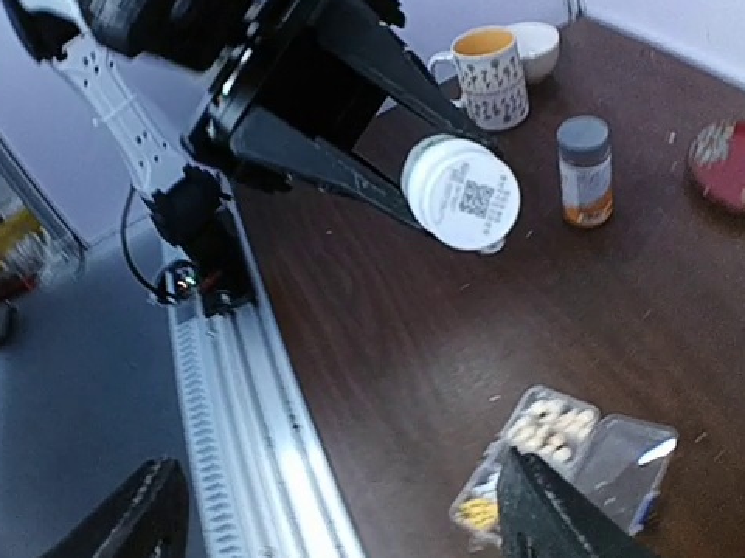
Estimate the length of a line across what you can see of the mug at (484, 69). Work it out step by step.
Actual span ≈ 14.2 cm
Endpoints: (458, 36), (523, 119)
Apparent span = √((523 − 458)² + (119 − 36)²) = 105 px
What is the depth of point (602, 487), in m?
0.322
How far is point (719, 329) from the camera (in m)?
0.370
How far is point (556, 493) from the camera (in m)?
0.072
